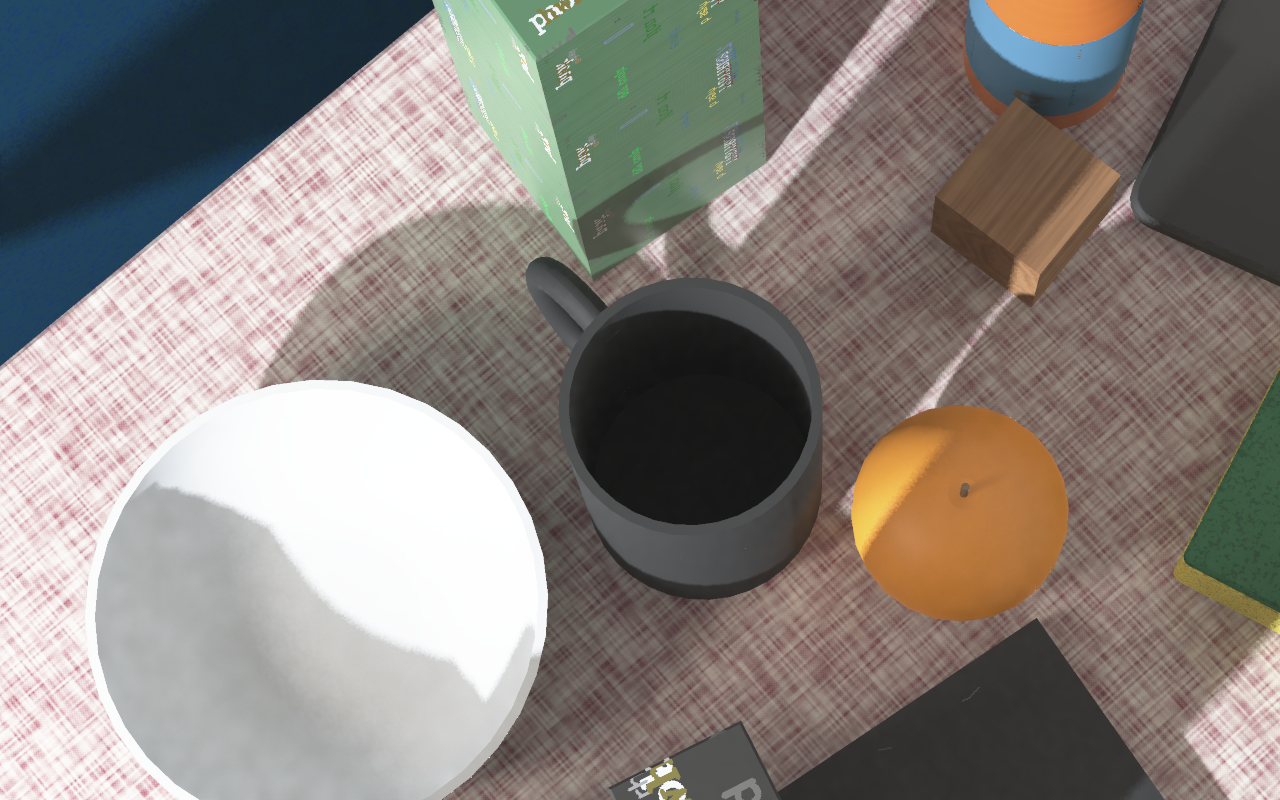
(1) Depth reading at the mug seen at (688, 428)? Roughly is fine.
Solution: Roughly 103 centimetres.
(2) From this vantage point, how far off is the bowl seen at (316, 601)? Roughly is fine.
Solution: Roughly 102 centimetres.
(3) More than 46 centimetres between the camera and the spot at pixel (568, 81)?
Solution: Yes.
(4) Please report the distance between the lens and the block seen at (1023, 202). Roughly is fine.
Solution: Roughly 100 centimetres.
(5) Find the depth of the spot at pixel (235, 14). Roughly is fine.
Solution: Roughly 171 centimetres.
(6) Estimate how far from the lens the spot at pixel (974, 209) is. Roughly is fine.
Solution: Roughly 100 centimetres.
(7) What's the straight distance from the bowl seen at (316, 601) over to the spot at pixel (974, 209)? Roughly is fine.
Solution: Roughly 24 centimetres.
